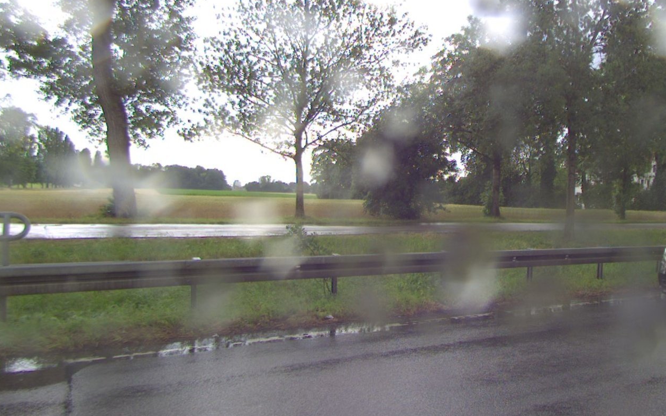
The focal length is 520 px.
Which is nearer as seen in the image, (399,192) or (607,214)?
(399,192)

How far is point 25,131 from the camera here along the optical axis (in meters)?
21.1

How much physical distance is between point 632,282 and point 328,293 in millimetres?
6209

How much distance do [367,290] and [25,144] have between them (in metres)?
18.4

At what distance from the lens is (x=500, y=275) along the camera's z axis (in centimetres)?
1010

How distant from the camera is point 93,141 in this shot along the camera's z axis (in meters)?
22.9

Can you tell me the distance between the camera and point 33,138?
2139cm

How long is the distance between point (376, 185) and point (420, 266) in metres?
21.7

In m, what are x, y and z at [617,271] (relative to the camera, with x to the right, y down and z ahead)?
(6.08, 1.31, 10.56)

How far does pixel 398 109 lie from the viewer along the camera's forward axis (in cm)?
2982

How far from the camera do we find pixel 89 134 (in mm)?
23634

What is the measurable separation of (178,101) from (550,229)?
17201 mm

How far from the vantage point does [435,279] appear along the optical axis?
334 inches

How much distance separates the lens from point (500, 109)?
68.8 feet

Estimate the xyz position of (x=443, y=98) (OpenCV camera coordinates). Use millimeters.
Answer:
(6636, -6357, 30679)

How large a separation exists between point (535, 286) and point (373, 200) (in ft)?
70.9

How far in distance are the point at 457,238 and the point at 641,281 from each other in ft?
27.0

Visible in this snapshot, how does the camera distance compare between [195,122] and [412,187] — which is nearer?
[195,122]

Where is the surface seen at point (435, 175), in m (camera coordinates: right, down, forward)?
(6.03, -1.84, 30.14)

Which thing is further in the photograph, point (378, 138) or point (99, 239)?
point (378, 138)

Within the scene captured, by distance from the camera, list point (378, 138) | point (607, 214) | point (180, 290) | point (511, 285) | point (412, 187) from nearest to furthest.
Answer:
point (180, 290) → point (511, 285) → point (378, 138) → point (412, 187) → point (607, 214)

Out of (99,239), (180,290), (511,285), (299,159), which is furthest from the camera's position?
(299,159)

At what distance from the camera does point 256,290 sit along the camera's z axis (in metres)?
8.21
